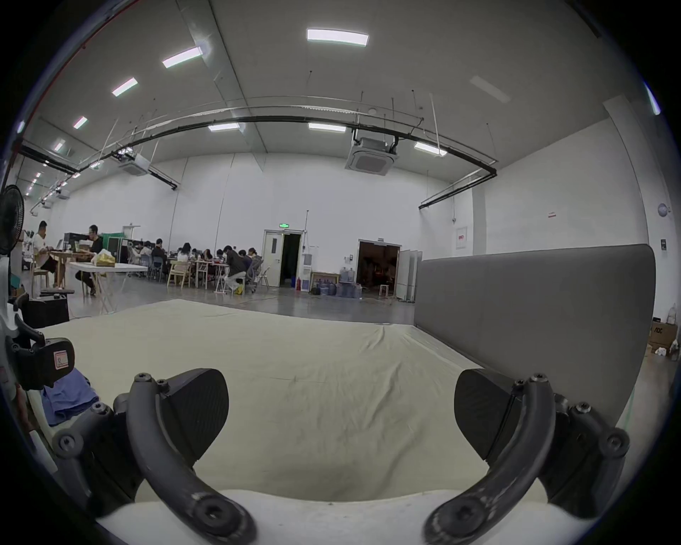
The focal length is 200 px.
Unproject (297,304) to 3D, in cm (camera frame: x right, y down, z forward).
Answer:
(-101.3, 75.6, 463.6)

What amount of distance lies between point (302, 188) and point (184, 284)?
205.41 inches

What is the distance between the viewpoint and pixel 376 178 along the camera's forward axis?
7.397 meters

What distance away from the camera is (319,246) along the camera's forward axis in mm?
7173

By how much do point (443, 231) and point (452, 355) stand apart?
8230mm

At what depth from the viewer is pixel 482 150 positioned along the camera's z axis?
4771 millimetres

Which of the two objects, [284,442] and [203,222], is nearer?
[284,442]

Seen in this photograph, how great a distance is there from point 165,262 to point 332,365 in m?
6.063

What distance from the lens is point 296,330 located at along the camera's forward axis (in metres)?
1.111

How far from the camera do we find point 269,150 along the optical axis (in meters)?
6.642

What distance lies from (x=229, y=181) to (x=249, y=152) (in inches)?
57.35

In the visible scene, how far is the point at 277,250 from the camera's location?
7.094 metres

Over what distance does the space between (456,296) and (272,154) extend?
326.37 inches

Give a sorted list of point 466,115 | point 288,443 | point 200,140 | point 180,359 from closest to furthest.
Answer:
point 288,443 < point 180,359 < point 466,115 < point 200,140

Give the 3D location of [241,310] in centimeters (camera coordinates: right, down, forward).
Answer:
(-72.6, 28.2, 134.9)

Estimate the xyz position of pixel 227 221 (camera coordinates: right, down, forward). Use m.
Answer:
(-4.257, -1.919, 6.692)

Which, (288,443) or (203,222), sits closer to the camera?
(288,443)

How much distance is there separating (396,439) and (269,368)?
477 millimetres

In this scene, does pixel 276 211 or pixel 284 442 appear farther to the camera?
pixel 276 211

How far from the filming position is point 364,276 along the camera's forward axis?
25.723ft

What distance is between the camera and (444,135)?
4.665 metres

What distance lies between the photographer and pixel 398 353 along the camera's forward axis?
2.896 ft

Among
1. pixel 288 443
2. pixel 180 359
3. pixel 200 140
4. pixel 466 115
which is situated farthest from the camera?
pixel 200 140
